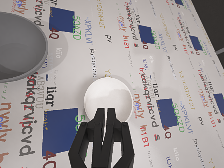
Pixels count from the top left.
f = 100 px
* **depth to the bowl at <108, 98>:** 0.214m.
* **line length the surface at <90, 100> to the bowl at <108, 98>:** 0.039m.
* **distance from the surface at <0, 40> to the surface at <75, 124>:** 0.197m.
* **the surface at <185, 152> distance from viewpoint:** 0.238m.
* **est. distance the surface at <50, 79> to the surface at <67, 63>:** 0.047m.
